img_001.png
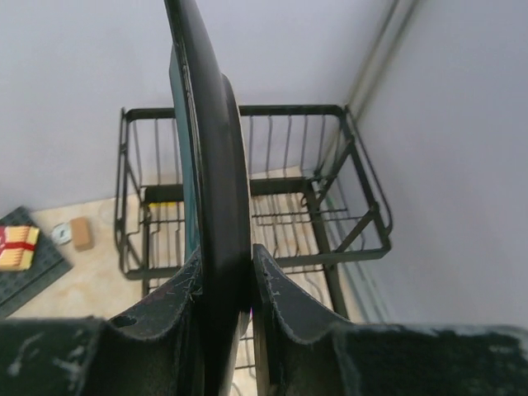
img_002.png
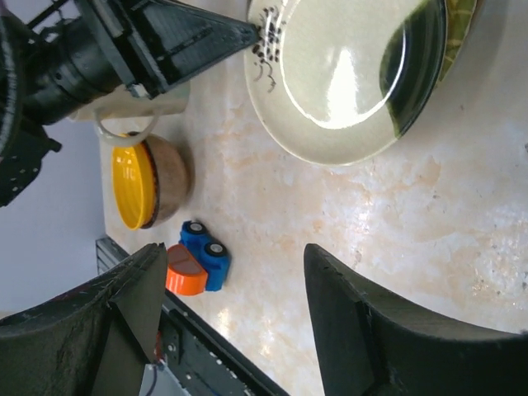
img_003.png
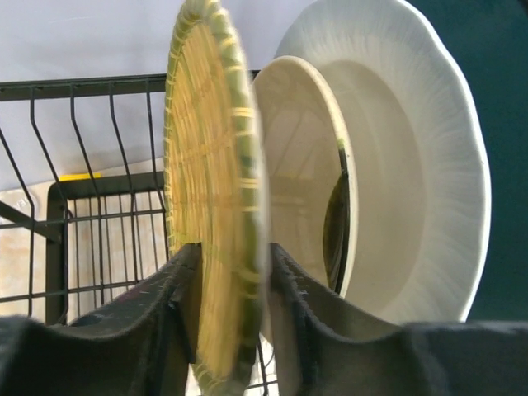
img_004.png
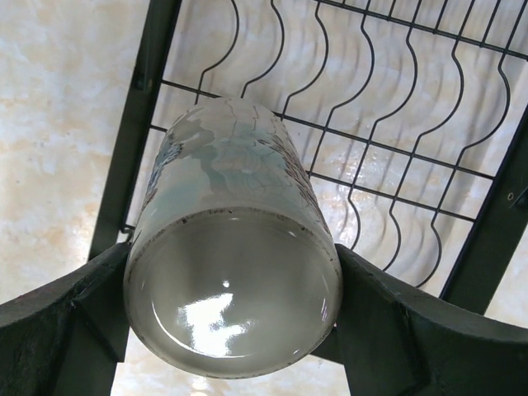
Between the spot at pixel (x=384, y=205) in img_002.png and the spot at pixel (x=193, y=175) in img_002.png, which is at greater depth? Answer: It's the spot at pixel (x=193, y=175) in img_002.png.
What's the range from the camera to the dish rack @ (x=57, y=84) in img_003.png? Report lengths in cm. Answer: That's 21.4 centimetres.
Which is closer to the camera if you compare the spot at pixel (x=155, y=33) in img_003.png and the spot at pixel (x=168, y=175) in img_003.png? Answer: the spot at pixel (x=168, y=175) in img_003.png
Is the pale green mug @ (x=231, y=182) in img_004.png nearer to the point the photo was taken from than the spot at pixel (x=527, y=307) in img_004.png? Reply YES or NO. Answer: YES.
